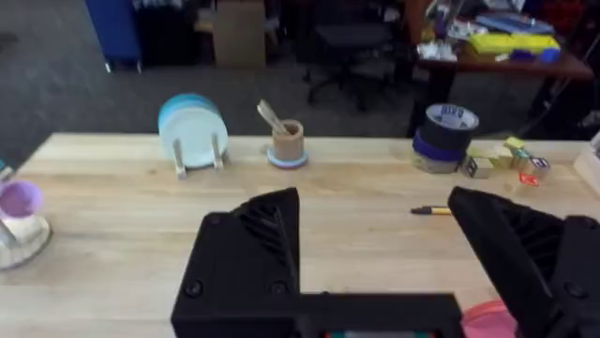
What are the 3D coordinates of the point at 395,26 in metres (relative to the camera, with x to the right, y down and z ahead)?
(0.896, -1.333, 3.127)

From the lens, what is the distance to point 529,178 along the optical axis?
0.60 meters

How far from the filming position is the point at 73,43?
3.54 m

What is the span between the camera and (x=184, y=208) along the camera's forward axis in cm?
56.4

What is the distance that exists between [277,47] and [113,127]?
187.5 centimetres

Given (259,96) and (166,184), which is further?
(259,96)

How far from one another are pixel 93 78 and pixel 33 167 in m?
2.72

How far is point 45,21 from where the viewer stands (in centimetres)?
408.8

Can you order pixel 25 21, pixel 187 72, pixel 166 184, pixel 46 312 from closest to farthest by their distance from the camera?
pixel 46 312
pixel 166 184
pixel 187 72
pixel 25 21

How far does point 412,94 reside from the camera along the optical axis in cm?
280.0

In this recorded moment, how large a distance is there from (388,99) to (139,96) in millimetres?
1968

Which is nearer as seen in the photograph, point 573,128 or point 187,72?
point 573,128

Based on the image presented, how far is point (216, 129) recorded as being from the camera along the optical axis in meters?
0.61

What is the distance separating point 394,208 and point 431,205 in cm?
6.8

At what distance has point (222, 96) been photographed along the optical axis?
270.6cm

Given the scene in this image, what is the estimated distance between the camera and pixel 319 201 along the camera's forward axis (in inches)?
23.11

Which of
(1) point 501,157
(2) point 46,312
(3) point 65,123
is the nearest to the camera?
(2) point 46,312

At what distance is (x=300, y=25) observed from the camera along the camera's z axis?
3.06m

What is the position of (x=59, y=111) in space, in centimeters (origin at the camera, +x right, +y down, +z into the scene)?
(-172.2, -44.2, 246.9)

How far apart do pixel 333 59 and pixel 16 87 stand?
8.601ft

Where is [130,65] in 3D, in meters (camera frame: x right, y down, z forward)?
(-1.521, -0.978, 3.117)

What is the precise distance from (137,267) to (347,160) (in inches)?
16.22

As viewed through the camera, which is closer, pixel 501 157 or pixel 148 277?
pixel 148 277
